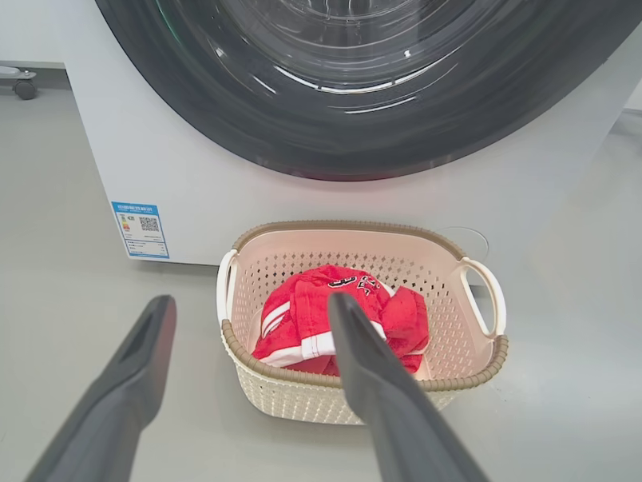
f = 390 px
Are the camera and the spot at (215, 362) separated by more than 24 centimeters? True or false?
true
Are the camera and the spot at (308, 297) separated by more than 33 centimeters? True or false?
true
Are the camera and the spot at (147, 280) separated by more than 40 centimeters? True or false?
true
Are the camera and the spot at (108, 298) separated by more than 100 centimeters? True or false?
false
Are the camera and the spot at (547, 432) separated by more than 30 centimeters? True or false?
true
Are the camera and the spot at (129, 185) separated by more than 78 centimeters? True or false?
false
